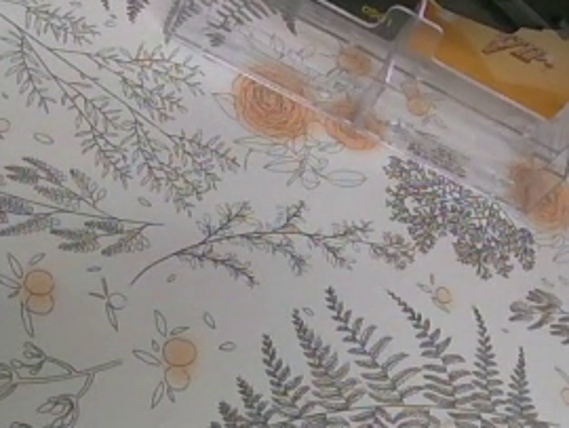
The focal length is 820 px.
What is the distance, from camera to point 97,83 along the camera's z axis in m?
0.348

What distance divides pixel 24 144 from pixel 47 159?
0.011 metres

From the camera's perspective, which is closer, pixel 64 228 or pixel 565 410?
pixel 64 228

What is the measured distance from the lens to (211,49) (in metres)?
0.379

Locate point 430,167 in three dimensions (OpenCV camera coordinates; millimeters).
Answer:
(71, -23, 399)

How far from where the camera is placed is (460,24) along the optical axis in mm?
378

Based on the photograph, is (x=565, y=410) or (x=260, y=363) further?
(x=565, y=410)

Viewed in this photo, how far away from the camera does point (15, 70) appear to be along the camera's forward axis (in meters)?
0.335

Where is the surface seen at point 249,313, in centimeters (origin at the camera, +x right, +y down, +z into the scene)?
(-1.4, 3.9, 32.8)

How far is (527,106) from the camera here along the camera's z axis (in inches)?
15.90

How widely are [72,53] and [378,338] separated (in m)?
0.177

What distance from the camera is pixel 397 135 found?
399mm

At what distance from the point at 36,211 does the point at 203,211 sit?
6.7 cm

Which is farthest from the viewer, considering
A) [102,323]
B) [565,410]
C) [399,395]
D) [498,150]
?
[498,150]

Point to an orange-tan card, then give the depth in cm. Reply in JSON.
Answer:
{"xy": [523, 76], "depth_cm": 39.2}

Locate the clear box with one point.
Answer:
(228, 13)

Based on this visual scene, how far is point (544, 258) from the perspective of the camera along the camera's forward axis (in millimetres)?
401

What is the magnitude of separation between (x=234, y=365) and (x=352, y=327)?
2.19 inches

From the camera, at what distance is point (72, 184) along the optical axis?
0.323 m
